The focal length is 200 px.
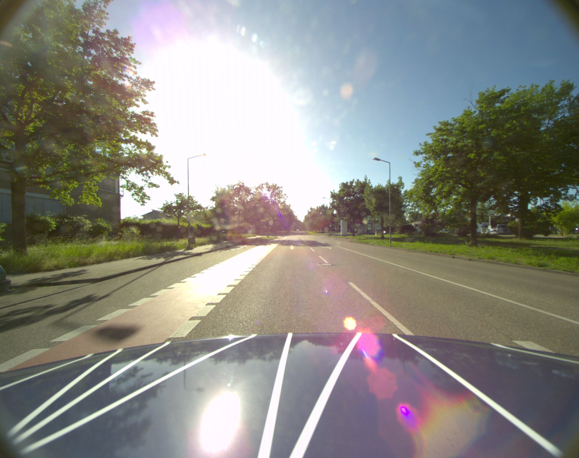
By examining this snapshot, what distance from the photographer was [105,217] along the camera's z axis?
870 inches

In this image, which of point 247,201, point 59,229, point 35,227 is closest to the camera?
point 35,227

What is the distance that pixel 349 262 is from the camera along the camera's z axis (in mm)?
10366

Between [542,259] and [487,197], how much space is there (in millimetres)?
3782

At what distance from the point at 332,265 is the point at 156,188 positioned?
11513 mm

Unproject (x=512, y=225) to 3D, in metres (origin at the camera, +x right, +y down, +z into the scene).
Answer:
(21.39, -0.58, 19.55)

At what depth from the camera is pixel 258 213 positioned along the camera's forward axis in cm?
3880

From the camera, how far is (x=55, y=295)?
5913 millimetres

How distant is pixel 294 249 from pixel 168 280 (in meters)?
10.9

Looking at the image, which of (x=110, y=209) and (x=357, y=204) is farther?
(x=357, y=204)

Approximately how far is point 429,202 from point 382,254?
5.48m

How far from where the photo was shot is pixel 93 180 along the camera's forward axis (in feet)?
39.8

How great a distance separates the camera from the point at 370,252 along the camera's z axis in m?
15.6

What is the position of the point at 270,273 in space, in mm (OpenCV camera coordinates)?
(-787, 1657, 7948)

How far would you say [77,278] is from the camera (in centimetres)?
756

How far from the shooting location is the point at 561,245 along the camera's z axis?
15063 millimetres

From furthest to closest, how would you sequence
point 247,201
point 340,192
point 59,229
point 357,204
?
1. point 247,201
2. point 357,204
3. point 340,192
4. point 59,229

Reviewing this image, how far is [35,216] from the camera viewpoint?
43.6ft

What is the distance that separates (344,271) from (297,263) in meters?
2.90

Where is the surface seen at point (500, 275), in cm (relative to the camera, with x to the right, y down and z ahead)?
(811, 169, 784)

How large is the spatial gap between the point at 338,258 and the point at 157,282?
882cm

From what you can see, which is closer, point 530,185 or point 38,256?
point 38,256

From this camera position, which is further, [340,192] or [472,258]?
[340,192]
